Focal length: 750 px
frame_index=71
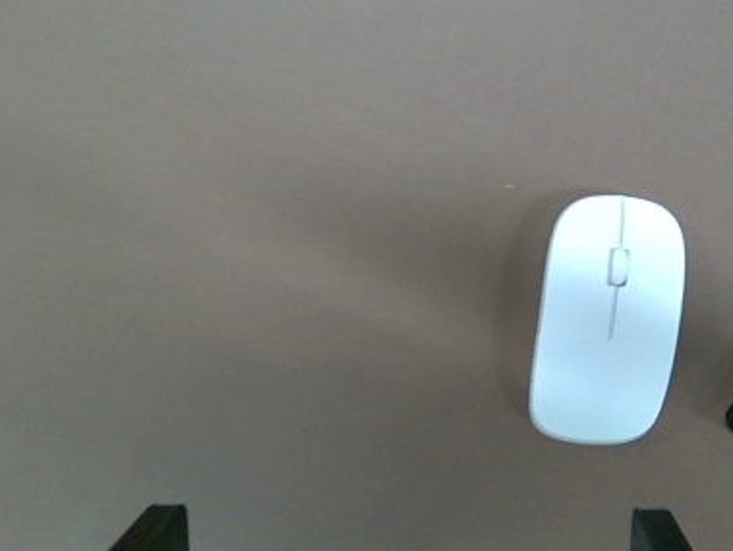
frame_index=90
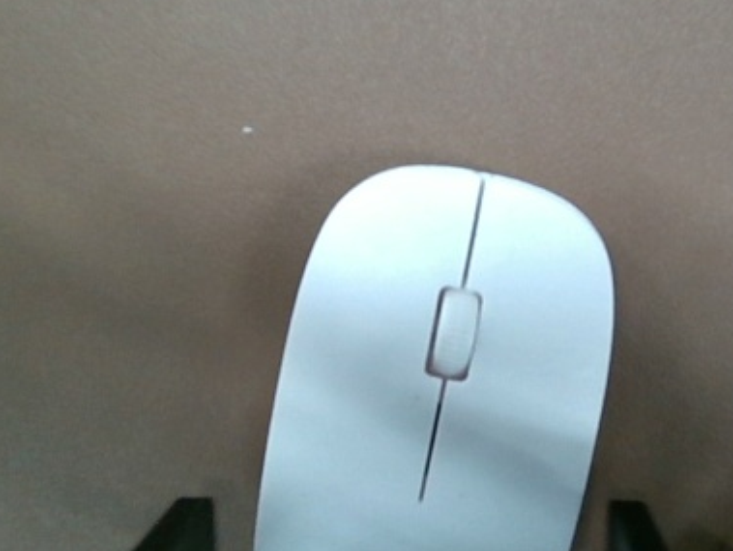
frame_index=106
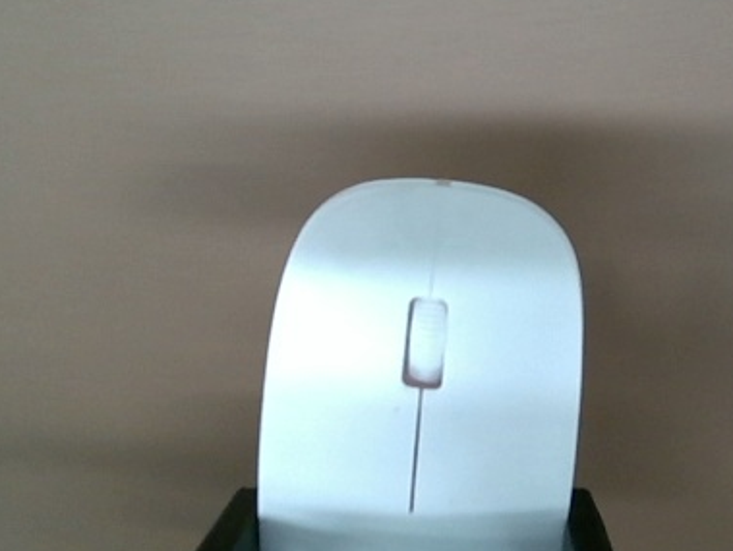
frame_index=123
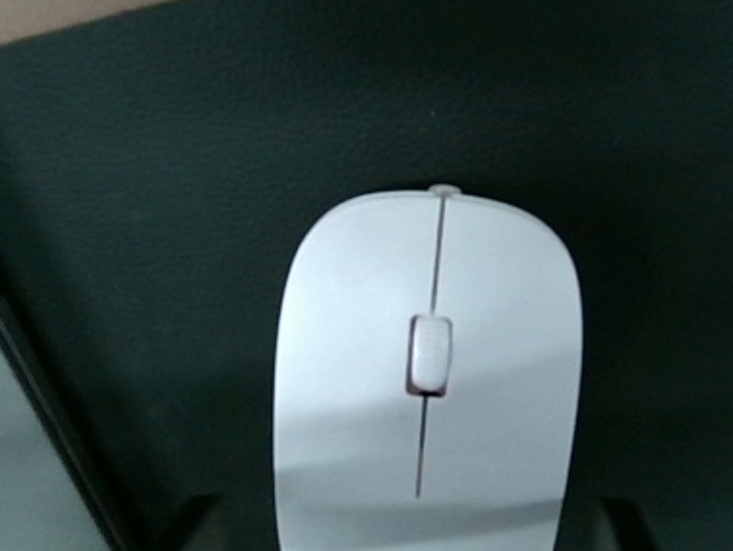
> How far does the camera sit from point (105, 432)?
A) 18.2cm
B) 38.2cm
A) 18.2cm
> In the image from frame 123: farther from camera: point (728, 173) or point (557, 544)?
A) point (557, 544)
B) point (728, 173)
A) point (557, 544)
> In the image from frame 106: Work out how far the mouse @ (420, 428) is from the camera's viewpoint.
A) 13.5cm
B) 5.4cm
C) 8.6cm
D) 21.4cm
A) 13.5cm
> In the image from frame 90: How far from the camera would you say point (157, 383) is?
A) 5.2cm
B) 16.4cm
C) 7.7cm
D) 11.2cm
B) 16.4cm
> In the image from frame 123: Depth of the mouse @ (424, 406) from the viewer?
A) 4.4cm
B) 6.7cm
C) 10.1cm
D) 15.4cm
D) 15.4cm
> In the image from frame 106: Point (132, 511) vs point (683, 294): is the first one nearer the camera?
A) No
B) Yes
A) No
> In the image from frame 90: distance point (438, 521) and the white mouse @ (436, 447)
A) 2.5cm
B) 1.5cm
B) 1.5cm
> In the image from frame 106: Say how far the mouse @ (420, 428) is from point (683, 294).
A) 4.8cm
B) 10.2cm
B) 10.2cm
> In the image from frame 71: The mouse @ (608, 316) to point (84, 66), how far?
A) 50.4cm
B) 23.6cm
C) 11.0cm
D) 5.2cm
B) 23.6cm
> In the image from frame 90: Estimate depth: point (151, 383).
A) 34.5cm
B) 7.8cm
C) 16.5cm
C) 16.5cm
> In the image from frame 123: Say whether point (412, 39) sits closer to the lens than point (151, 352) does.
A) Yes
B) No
A) Yes
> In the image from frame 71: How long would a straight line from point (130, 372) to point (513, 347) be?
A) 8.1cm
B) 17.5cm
B) 17.5cm
